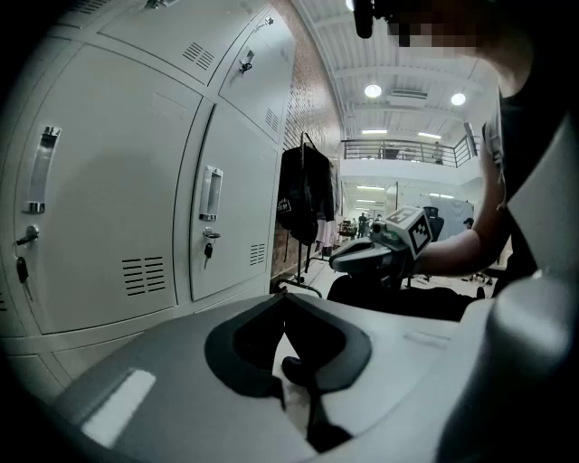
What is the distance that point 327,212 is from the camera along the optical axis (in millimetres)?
1073

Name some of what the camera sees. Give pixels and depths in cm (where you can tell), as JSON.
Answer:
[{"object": "locker door", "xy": [232, 216]}, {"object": "dark jacket", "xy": [303, 194], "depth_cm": 89.7}]

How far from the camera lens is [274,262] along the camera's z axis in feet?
4.39
